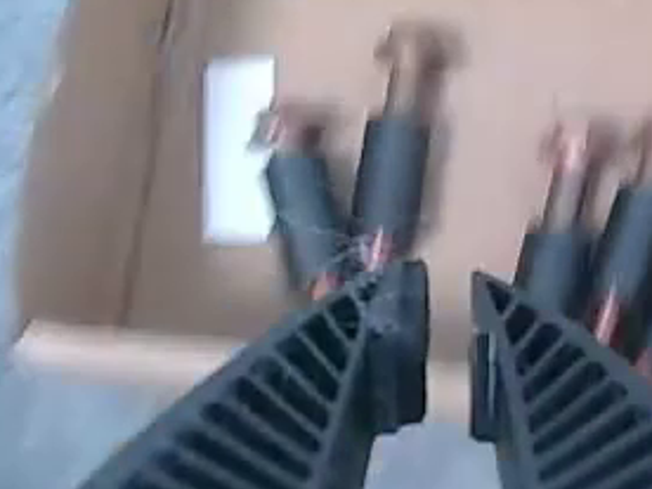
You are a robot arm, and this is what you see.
camera range to the surface at 582,301:
27.8 cm.
the surface at 582,301 to the surface at 620,171 dist:
4.2 cm.
the surface at 114,409 z-depth:
29.0 cm.
depth gap the surface at 620,171 vs the surface at 308,421:
18.3 cm.
the surface at 175,194 depth value:
30.1 cm.
lens-to-surface at 513,334 distance:
12.2 cm.
